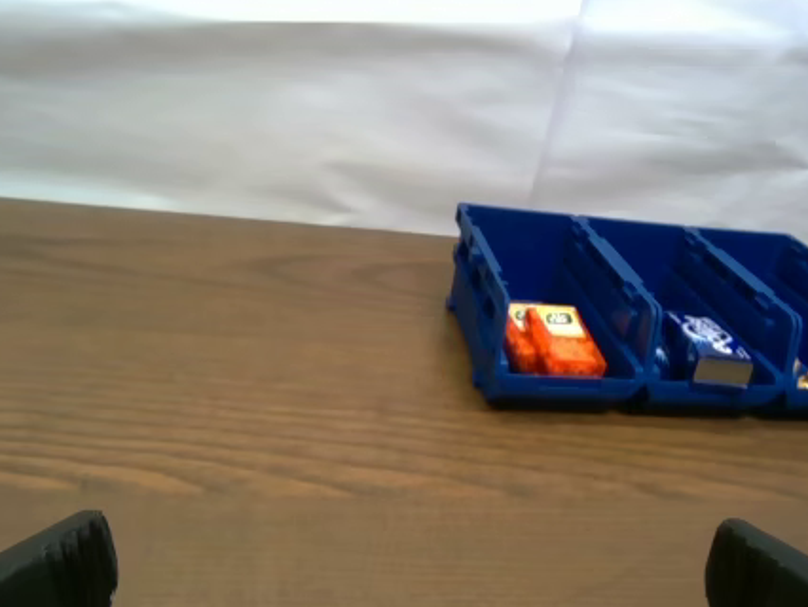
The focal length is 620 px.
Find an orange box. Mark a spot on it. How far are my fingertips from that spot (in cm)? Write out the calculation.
Where the fingertips would meet: pixel (399, 555), depth ≈ 9.6 cm
Orange box: pixel (566, 348), depth ≈ 38.7 cm
Ahead = object depth − fingertip depth = 38.7 − 9.6 = 29.1 cm
Right of the fingertips ≈ 10.5 cm
Down from the fingertips ≈ -2.3 cm
Distance = √(ahead² + right² + down²) = √(29.1² + 10.5² + (-2.3)²) = 31.0 cm
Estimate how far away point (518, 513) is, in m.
0.325
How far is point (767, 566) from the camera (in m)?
0.078
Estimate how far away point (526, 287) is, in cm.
49.9
